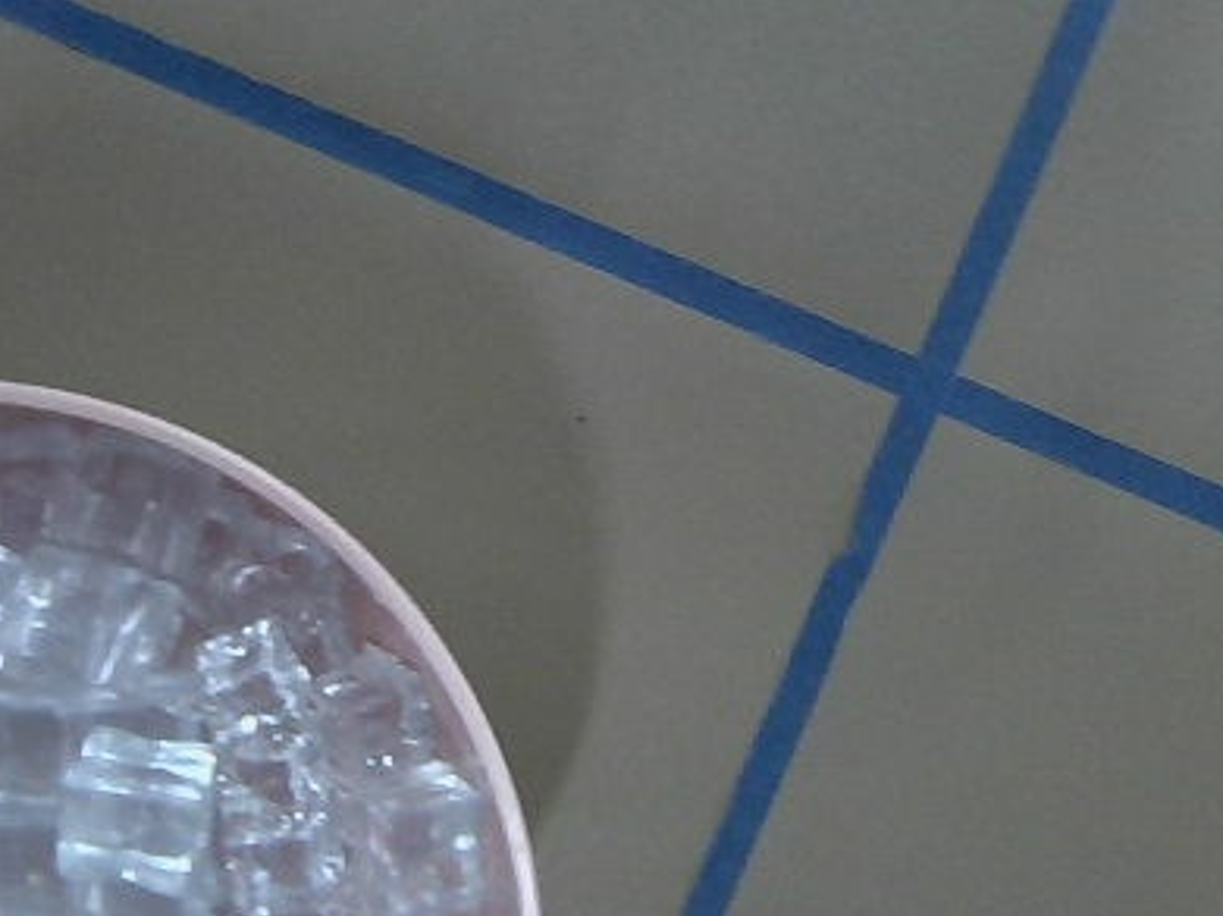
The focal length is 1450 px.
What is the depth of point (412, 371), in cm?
33.8
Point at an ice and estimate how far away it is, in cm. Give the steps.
Location: (139, 795)
Edges: (64, 798), (209, 822)
Size in the image = sqrt((209 - 64)^2 + (822 - 798)^2) = 147 px
True size: about 2.8 cm
Distance from the camera = focal length * true size / size in the image = 1450 * 2.8 / 147 = 27.6 cm
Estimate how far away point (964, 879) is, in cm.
34.3
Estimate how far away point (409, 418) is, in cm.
33.8
